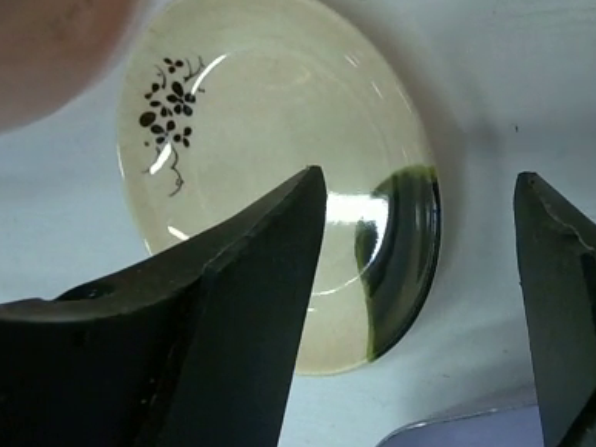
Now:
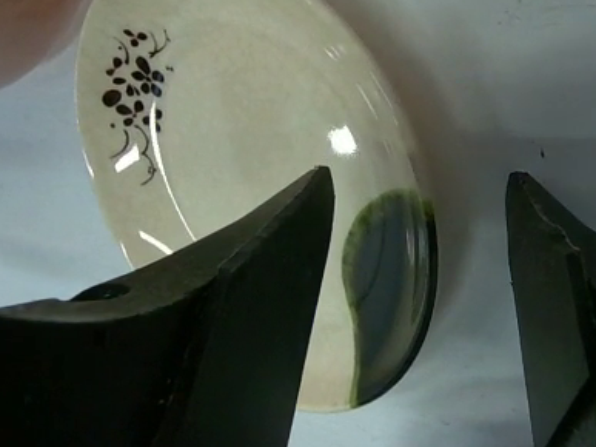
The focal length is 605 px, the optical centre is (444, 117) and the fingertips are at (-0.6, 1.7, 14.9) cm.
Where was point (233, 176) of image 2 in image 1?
[256, 180]
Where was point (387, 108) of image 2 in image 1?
[398, 100]
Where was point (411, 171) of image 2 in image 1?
[418, 151]
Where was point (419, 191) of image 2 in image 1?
[426, 167]
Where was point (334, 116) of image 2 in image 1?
[351, 114]
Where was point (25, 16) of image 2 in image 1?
[62, 56]
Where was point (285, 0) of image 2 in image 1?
[311, 23]
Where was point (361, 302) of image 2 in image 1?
[372, 270]
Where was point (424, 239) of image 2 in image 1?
[430, 208]
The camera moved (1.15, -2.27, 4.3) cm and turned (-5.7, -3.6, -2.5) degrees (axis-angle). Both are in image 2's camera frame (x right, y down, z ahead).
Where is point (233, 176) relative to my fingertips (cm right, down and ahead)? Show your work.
Same point in image 1: (256, 180)
Lens distortion: small
With the camera's turn undone = (256, 180) rotated by (5.7, 3.6, 2.5) degrees = (297, 112)
Shift in x = 297 - 233 = 64 px
Pixels from centre = 297 - 444 = -147 px
Depth = (focal length * move right - pixels from centre * move ahead) / shift = (605 * 1.15 - (-147) * 4.3) / 64 = (695.75 - (-632.1)) / 64 = 1327.85 / 64 = 20.7 cm
Right of the camera = (x - centre x) * depth / focal length = (233 - 444) * 20.7 / 605 = -7.2 cm
Down from the camera = (y - centre y) * depth / focal length = (176 - 117) * 20.7 / 605 = 2.0 cm
From the fingertips = (right, down, depth) - fingertips = (-7.2, 2.0, 20.7) - (-0.6, 1.7, 14.9) = (-6.6, 0.3, 5.8) cm
Between the fingers? no
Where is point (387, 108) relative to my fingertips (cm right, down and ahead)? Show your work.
Same point in image 1: (398, 100)
Lens distortion: small
With the camera's turn undone = (398, 100) rotated by (5.7, 3.6, 2.5) degrees = (438, 38)
Shift in y = 38 - 108 = -70 px
Pixels from centre = 38 - 117 = -79 px
Depth = (focal length * move down - pixels from centre * move ahead) / shift = (605 * (-2.27) - (-79) * 4.3) / (-70) = (-1373.35 - (-339.7)) / (-70) = -1033.65 / (-70) = 14.8 cm
Right of the camera = (x - centre x) * depth / focal length = (387 - 444) * 14.8 / 605 = -1.4 cm
Down from the camera = (y - centre y) * depth / focal length = (108 - 117) * 14.8 / 605 = -0.2 cm
From the fingertips = (right, down, depth) - fingertips = (-1.4, -0.2, 14.8) - (-0.6, 1.7, 14.9) = (-0.8, -1.9, -0.1) cm
Between the fingers? maybe
